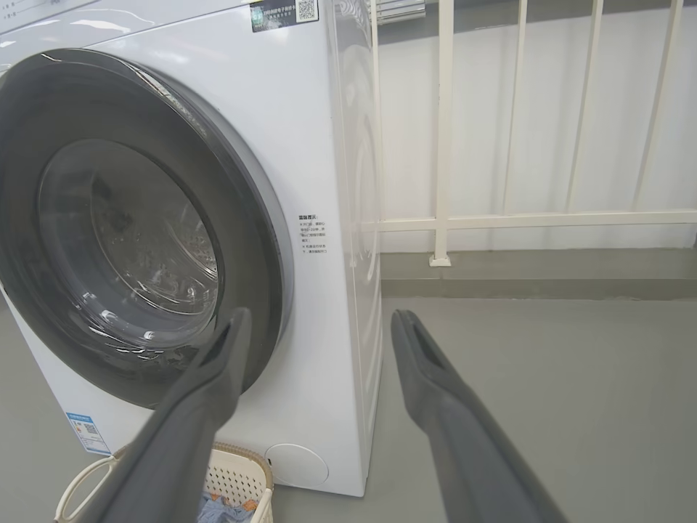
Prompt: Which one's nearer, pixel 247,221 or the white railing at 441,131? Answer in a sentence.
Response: Of pixel 247,221 and the white railing at 441,131, the one in front from the camera's view is pixel 247,221.

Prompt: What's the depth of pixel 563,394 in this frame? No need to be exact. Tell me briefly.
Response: Pixel 563,394 lies at roughly 787 mm from the camera.

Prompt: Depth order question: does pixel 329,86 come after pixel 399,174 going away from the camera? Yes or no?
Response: No

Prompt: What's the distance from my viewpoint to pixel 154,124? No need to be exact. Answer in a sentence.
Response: The estimated depth of pixel 154,124 from the camera is 332 mm.

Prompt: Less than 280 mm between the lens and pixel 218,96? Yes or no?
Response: No

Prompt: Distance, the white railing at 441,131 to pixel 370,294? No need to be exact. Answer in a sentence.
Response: The distance from the white railing at 441,131 to pixel 370,294 is 649 mm.

